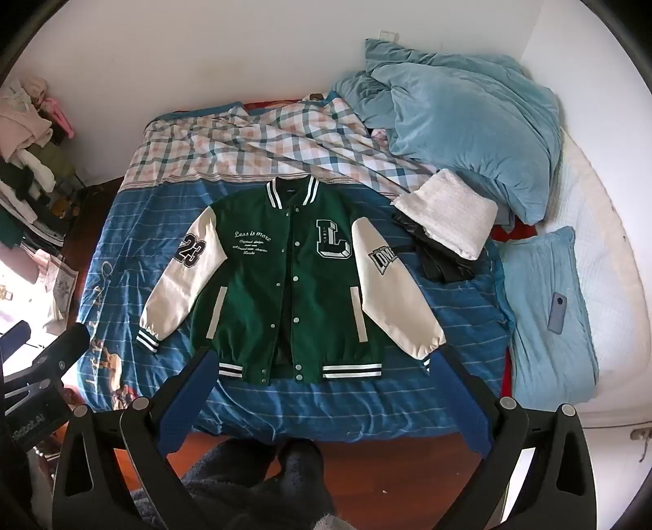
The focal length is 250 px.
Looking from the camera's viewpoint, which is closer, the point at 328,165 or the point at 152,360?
the point at 152,360

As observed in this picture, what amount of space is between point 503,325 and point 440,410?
0.35 metres

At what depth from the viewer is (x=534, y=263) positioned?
69.5 cm

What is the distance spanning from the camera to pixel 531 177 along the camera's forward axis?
0.60 metres

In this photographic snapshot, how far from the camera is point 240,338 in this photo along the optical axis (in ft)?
2.06

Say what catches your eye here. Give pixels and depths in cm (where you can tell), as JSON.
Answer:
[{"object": "blue pillow", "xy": [546, 285]}, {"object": "light blue duvet", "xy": [461, 131], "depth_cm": 61.8}, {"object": "phone", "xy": [557, 312]}, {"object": "checked quilt", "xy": [261, 139], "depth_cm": 91.1}]

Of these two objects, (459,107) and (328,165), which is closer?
(459,107)

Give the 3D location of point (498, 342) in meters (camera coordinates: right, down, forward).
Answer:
(0.559, 0.216, 0.645)

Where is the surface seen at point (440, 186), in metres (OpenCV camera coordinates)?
(0.385, -0.293, 0.740)

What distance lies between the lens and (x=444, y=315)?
692 mm

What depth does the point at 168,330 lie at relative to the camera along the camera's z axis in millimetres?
629

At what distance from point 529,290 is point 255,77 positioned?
1.52 m

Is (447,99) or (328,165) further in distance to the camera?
(328,165)

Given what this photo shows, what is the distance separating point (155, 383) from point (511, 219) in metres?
1.41

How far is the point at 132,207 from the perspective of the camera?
784mm

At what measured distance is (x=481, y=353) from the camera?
64.1cm

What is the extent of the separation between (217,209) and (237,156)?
0.26 meters

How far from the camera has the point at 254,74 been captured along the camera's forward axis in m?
0.93
